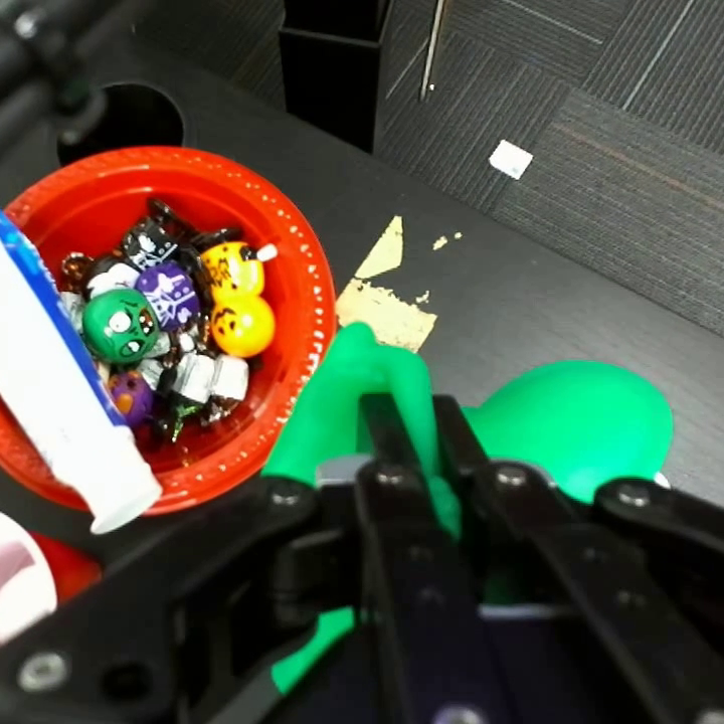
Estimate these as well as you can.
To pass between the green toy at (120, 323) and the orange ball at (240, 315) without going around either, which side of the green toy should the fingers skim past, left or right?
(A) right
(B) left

(A)

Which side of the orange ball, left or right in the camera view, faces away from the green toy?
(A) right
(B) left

(A)

